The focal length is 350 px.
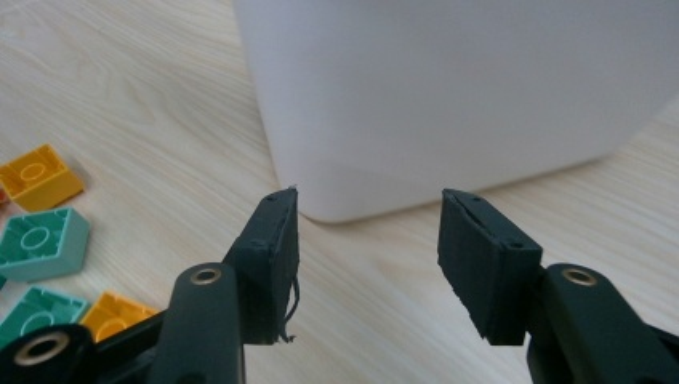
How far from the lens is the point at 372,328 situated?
7.02 inches

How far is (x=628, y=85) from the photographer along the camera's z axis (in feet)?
0.61

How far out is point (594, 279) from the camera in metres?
0.07

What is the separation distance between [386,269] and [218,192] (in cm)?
11.8

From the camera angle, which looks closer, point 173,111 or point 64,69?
point 173,111

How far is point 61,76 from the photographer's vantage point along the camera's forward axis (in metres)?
0.30

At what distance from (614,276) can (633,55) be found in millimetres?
119

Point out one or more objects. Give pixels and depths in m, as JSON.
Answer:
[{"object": "teal block", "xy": [44, 240], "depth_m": 0.189}, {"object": "bin wall", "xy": [447, 96], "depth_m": 0.159}, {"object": "orange block", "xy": [37, 175], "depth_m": 0.215}]

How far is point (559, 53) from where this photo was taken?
156 millimetres

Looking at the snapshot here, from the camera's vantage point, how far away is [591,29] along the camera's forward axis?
151 mm

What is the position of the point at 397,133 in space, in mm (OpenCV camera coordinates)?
(28, -28, 168)

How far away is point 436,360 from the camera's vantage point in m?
0.17

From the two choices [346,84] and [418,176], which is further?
[418,176]

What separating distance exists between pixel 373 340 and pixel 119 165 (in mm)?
205

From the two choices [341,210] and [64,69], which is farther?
[64,69]

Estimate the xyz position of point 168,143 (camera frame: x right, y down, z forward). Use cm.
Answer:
(-12.4, -3.5, 25.3)

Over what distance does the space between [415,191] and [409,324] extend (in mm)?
74

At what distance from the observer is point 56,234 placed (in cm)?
19.4
